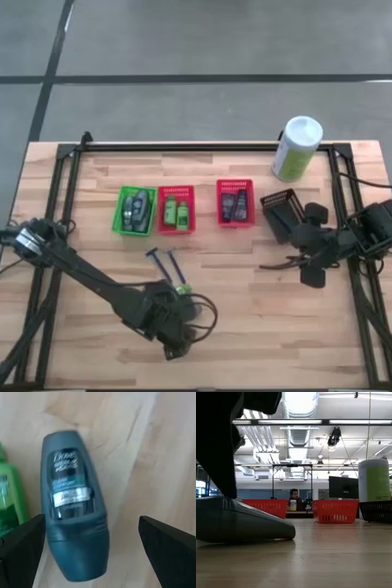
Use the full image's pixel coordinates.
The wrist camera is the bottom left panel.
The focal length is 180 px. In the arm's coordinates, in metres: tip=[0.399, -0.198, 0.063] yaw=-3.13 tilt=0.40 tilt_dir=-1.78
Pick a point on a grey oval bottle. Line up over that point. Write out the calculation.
Grey oval bottle: pixel (74, 501)
Going straight down, the gripper lands at: (91, 521)
Error right in the picture ≈ -0.012 m
Error up in the picture ≈ 0.013 m
Picture right, in the arm's axes = (cos(yaw), sin(yaw)) = (cos(-3.13), sin(-3.13)) = (-1.000, -0.012)
Picture up, in the arm's axes = (-sin(yaw), cos(yaw)) = (0.012, -1.000)
Move = error right * picture right + error up * picture up = -0.012 * (-1.000, -0.012) + 0.013 * (0.012, -1.000) = (0.012, -0.013) m
Target = tip + move = (0.399, -0.198) + (0.012, -0.013) = (0.411, -0.211) m
Distance to move = sqrt(0.012^2 + (-0.013)^2) = 0.018 m
Lined up to begin with (within 0.02 m)? 0.018 < 0.02, so yes
